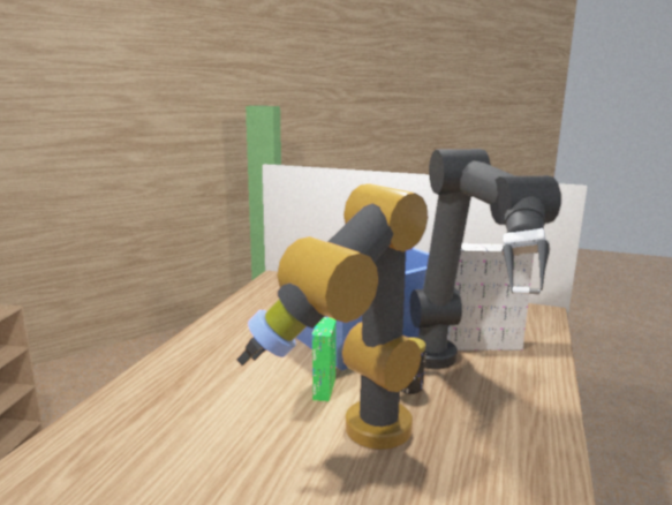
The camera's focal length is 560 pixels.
[request] For this image, determine the depth of the point at (376, 256). A rough figure will do. Tell me briefly.
[reply] The depth is 3 feet.
[request] Tell me the distance from the viewpoint to the box seen at (324, 360). A rough figure will do. Tell me briefly.
[reply] The depth is 4 feet.
[request] distance camera the point at (304, 344)
A rough figure will do. Tell me briefly.
[reply] About 5 feet from the camera.
